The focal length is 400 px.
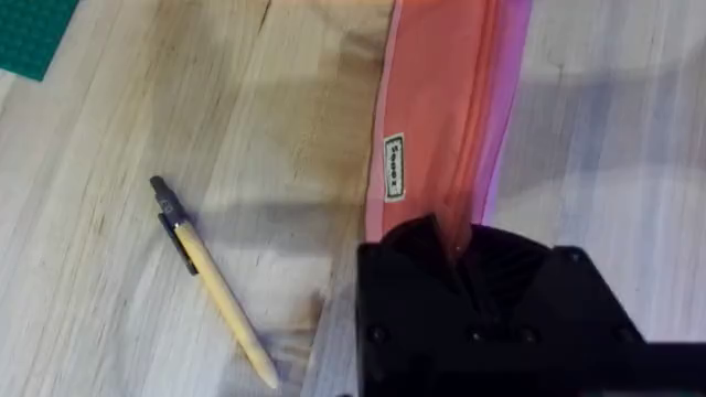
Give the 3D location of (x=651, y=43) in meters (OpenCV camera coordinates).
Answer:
(0.223, -0.117, 0.296)

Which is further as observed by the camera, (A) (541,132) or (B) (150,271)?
(A) (541,132)

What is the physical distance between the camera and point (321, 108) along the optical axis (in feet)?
0.885

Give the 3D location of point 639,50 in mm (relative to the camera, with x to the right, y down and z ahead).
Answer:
(213, -112, 295)

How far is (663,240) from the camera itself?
276 millimetres

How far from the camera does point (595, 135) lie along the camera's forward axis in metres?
0.283

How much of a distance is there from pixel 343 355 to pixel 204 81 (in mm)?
199

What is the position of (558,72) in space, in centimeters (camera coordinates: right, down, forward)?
(14.9, -9.3, 28.7)

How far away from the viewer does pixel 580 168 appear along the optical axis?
0.915 feet

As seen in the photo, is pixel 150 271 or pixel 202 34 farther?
pixel 202 34

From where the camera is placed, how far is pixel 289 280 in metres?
0.253

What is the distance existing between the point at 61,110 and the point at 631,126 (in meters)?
0.386

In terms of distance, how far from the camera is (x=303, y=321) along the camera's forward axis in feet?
0.822

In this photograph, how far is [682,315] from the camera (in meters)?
0.270

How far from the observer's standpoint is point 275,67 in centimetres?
27.1

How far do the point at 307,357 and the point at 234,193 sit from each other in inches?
4.44

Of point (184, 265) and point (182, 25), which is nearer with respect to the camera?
point (184, 265)

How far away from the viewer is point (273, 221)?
0.257 m

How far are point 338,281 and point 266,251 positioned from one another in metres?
0.049

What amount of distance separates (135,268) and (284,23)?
18.7 cm

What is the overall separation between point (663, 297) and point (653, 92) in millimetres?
146
